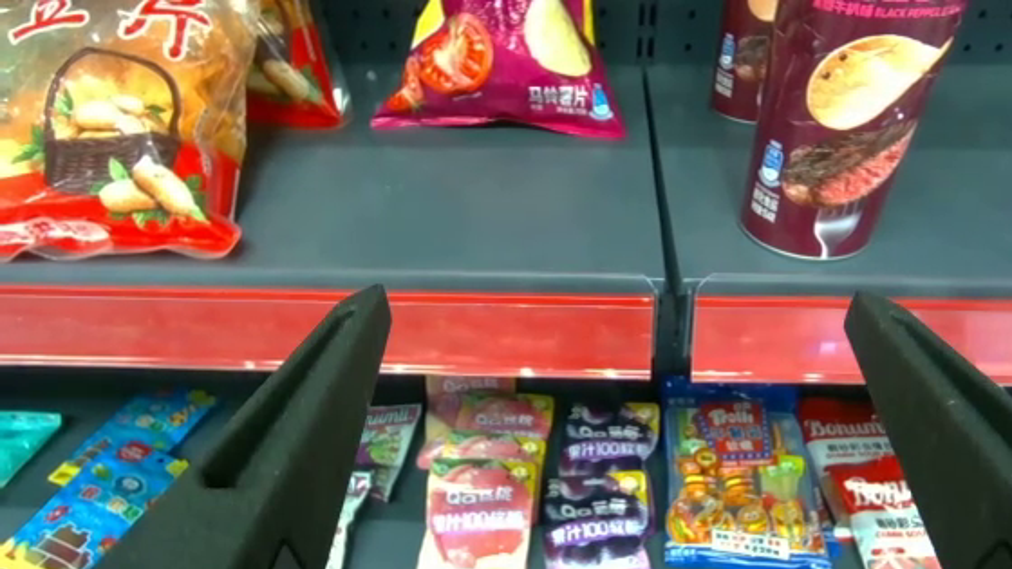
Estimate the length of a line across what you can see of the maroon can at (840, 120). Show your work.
True size ≈ 6.3 cm
Endpoints: (762, 106), (911, 134)
Apparent size = √((911 − 762)² + (134 − 106)²) = 152 px
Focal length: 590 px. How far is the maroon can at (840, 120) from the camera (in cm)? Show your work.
Depth = focal length × true size ÷ apparent size = 590 × 6.3 ÷ 152 = 24.5 cm
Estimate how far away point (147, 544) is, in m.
0.067
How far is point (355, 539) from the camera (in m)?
0.571
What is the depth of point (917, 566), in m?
0.566
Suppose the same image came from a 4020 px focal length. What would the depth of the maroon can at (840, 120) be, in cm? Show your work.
Depth = focal length × true size ÷ apparent size = 4020 × 6.3 ÷ 152 = 166.6 cm
